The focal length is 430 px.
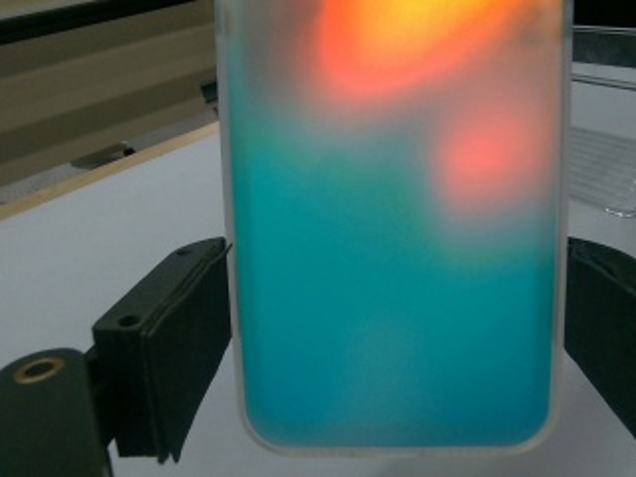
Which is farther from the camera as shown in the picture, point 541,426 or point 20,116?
point 20,116

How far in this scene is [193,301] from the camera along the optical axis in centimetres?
7.6

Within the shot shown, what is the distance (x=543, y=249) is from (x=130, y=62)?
1.426 metres

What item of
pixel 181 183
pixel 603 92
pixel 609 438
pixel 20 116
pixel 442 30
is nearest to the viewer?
pixel 442 30

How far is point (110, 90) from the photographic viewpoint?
50.60 inches

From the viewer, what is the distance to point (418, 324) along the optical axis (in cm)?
9.1

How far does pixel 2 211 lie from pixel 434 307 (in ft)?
1.545

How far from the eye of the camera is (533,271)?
0.086 meters

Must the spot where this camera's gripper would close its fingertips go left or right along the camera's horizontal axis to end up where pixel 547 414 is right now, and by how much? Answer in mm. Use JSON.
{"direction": "right", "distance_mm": 33}

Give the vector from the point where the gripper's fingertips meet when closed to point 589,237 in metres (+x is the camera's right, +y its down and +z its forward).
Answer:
(0.127, -0.008, 0.107)

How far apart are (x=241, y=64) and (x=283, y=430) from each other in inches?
3.07

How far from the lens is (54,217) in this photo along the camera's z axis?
13.92 inches

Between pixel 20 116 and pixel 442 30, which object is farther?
pixel 20 116

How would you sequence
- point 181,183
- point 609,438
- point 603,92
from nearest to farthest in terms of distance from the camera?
1. point 609,438
2. point 603,92
3. point 181,183

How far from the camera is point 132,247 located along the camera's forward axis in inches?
11.68

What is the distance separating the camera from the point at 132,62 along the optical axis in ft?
4.217

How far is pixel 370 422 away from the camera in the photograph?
0.095 meters

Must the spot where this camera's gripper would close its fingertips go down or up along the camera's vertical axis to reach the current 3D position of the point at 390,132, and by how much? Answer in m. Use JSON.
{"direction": "up", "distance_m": 0.029}

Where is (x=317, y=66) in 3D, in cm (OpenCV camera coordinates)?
(0.0, -3.4, 8.5)

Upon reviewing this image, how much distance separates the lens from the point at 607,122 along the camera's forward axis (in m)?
0.222

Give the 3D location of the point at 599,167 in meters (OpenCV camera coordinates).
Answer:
(0.167, -0.042, 0.244)

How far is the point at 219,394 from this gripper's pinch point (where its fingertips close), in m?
0.111

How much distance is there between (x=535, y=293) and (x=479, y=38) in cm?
5.1

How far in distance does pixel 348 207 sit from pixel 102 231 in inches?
11.11

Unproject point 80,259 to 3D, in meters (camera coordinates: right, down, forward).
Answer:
(-0.157, 0.014, 0.296)

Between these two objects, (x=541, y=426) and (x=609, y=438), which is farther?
(x=609, y=438)
